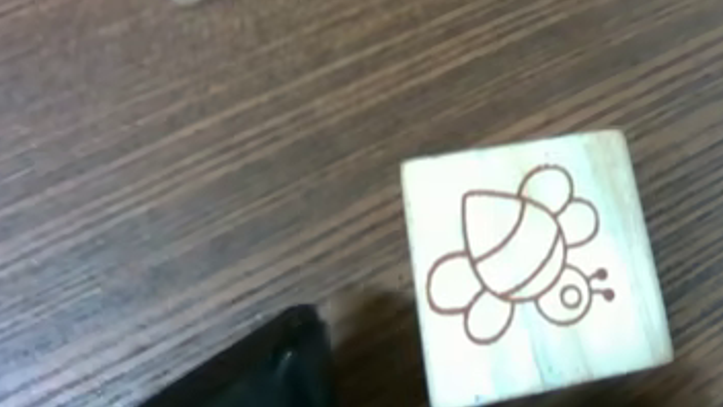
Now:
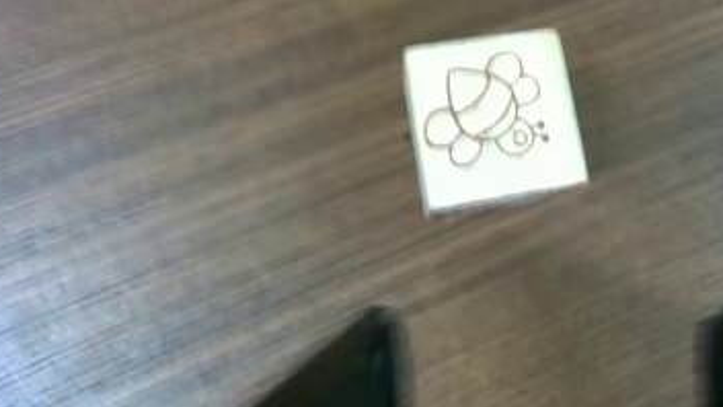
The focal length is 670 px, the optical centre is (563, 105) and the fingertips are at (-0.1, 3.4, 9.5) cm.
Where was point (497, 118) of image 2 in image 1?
[536, 266]
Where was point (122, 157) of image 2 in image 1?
[34, 356]
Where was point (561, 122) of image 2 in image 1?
[632, 269]
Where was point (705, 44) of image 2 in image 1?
out of view
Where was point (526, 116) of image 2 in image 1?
[580, 261]
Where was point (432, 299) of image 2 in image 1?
out of view
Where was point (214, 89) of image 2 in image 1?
[155, 247]
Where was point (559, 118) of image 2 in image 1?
[629, 263]
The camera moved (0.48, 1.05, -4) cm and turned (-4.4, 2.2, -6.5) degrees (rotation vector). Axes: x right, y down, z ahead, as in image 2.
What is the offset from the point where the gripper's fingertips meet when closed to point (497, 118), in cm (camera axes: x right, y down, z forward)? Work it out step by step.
Match in image 1: (536, 266)
Lens distortion: small
With the camera's turn undone = (536, 266) rotated by (4.4, -2.2, 6.5) degrees = (496, 207)
Parallax in y = 207 - 118 = 89 px
Pixels from centre = 207 - 105 = 102 px
Depth = (focal length · move down - pixels from centre · move ahead) / parallax = (670 · 1.05 - 102 · (-4)) / 89 = (703.5 - (-408)) / 89 = 1111.5 / 89 = 12.5 cm
Right of the camera = (x - centre x) · depth / focal length = (497 - 563) · 12.5 / 670 = -1.2 cm
Down from the camera = (y - centre y) · depth / focal length = (118 - 105) · 12.5 / 670 = 0.2 cm
Offset = (right, down, depth) - fingertips = (-1.2, 0.2, 12.5) - (-0.1, 3.4, 9.5) = (-1.1, -3.2, 3.0) cm
Would closing now pinch that exact spot? no
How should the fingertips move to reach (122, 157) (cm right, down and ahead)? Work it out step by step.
Match in image 1: (34, 356)
Lens distortion: small
With the camera's turn undone = (34, 356) rotated by (4.4, -2.2, 6.5) degrees = (-19, 243)
Parallax in x = -19 - 122 = -141 px
Pixels from centre = -19 - 563 = -582 px
Depth = (focal length · move right - pixels from centre · move ahead) / parallax = (670 · 0.48 - (-582) · (-4)) / (-141) = (321.6 - 2328) / (-141) = -2006.4 / (-141) = 14.2 cm
Right of the camera ≈ -9.5 cm
Down from the camera ≈ 1.1 cm
Offset = (right, down, depth) - fingertips = (-9.5, 1.1, 14.2) - (-0.1, 3.4, 9.5) = (-9.4, -2.3, 4.7) cm
Would closing now pinch that exact spot? no
